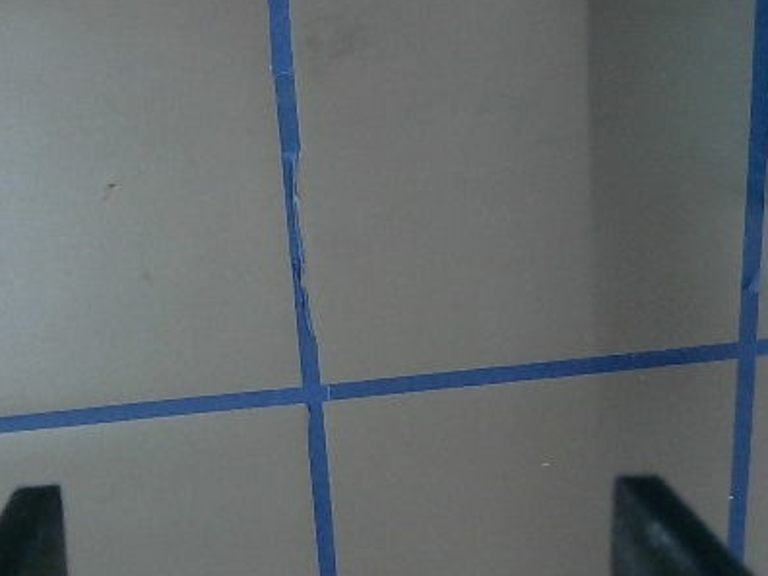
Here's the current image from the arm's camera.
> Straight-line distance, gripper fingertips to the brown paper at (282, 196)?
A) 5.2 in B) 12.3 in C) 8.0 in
B) 12.3 in
